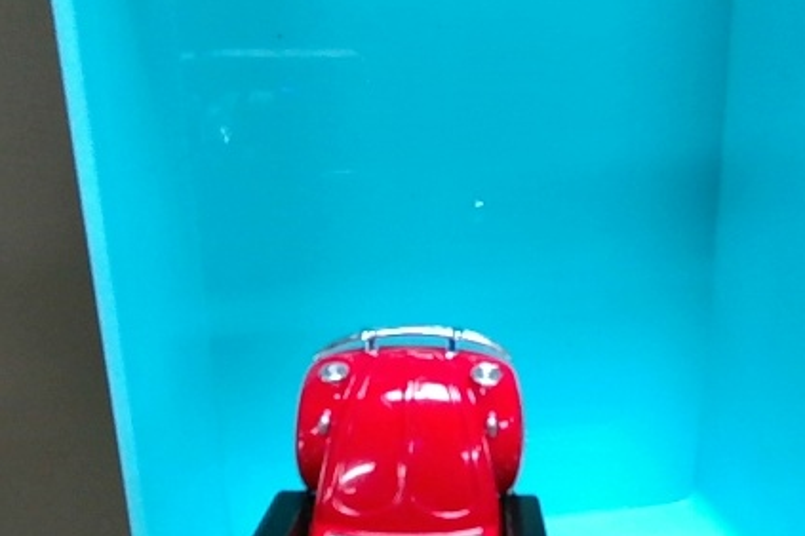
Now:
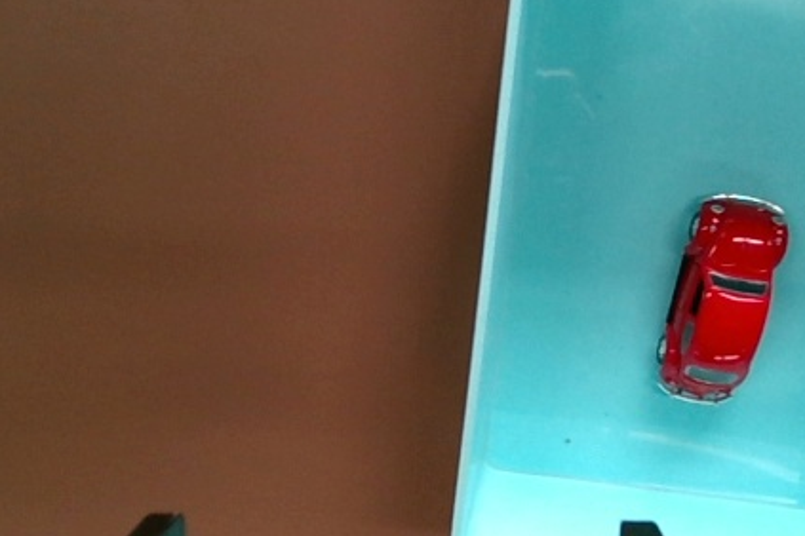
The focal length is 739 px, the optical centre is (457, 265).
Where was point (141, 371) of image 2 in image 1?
out of view
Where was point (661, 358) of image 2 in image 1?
hidden
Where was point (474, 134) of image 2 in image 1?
hidden
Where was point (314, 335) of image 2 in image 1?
out of view
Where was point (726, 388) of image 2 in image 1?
hidden
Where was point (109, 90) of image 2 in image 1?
out of view
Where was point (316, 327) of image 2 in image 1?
out of view
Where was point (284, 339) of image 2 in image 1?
out of view
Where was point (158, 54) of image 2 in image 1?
out of view
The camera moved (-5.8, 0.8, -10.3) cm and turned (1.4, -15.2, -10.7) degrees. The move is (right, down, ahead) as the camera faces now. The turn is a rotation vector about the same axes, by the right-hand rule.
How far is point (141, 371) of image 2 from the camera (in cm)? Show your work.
Match in image 1: out of view, so can't triangulate
Depth by eye ≈ 43.8 cm
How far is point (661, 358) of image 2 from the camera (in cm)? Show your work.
Match in image 1: hidden, so can't triangulate
Depth by eye ≈ 39.8 cm
